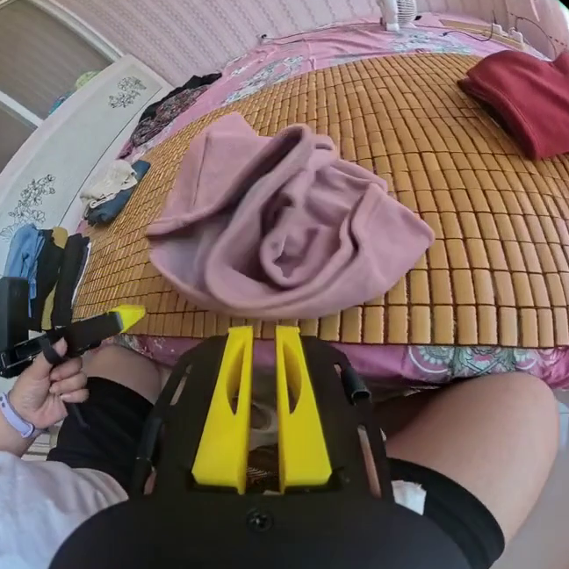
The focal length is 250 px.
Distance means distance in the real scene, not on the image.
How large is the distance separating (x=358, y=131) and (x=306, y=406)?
44.1 cm

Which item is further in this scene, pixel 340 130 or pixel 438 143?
pixel 340 130

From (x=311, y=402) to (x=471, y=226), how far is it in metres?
0.275

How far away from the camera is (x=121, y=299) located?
1.461 ft

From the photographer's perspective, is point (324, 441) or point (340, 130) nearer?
point (324, 441)

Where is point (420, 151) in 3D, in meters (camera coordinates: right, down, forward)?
(0.192, -0.193, 0.300)

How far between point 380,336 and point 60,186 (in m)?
1.462

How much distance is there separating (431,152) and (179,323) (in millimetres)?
442

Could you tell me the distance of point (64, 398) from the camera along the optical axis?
7.34 inches

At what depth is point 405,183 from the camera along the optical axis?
286 mm

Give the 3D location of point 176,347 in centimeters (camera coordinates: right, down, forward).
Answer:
(-16.8, 9.5, 35.1)

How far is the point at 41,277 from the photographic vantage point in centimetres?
48.1

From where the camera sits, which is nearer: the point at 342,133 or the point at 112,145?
the point at 342,133

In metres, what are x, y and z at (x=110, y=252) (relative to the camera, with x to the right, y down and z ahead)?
(-0.486, -0.109, 0.588)

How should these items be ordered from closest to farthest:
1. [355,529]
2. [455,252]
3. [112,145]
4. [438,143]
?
1. [355,529]
2. [455,252]
3. [438,143]
4. [112,145]

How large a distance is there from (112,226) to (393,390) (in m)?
0.861

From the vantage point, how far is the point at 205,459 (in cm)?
5.3

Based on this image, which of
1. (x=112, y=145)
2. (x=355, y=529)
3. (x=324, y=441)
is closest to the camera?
(x=355, y=529)

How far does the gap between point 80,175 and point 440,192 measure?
1496 mm

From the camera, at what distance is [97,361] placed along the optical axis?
1.229ft

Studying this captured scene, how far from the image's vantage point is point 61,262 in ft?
1.800

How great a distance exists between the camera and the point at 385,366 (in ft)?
0.771

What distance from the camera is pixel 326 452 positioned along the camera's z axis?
0.188 feet
